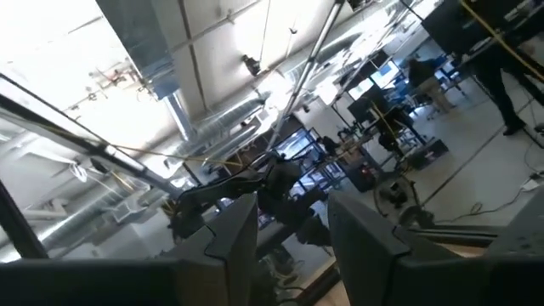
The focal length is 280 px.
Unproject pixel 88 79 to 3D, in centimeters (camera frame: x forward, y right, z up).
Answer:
(230.7, -152.6, 63.3)

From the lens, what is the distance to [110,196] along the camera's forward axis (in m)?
4.50

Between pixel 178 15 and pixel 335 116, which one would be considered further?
pixel 335 116

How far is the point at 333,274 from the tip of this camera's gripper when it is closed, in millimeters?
723

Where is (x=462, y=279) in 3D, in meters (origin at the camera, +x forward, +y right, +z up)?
(0.042, 0.030, -0.019)

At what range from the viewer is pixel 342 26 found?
3914 mm

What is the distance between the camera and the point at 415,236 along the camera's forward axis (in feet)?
0.22

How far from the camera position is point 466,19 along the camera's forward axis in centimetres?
227.8

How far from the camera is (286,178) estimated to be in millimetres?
591

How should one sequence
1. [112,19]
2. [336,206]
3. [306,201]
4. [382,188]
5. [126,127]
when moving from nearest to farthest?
[336,206]
[306,201]
[112,19]
[382,188]
[126,127]

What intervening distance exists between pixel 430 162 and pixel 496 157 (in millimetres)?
1287

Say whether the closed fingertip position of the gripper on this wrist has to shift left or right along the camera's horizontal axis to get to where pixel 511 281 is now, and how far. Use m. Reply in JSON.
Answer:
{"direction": "right", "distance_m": 0.021}

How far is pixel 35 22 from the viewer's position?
1702 mm

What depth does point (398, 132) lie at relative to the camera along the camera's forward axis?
4694 millimetres

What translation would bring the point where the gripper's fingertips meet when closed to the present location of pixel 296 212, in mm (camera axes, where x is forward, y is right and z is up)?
(502, 48, -111)

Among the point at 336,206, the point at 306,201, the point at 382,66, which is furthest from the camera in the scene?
the point at 382,66

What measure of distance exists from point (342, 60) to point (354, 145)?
1.46 metres

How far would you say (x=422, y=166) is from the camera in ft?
13.72

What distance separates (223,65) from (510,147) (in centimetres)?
318.2

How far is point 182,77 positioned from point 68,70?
1.08m

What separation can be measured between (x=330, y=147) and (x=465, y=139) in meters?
1.97

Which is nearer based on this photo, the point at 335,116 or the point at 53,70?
the point at 53,70

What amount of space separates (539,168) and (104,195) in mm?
5355

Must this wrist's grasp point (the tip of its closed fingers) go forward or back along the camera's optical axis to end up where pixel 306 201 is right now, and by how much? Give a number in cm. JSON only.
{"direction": "forward", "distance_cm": 51.5}

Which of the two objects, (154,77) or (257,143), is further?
(257,143)

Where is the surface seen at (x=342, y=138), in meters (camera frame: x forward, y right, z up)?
(4.823, 1.277, 0.272)

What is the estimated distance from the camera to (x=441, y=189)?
3020 millimetres
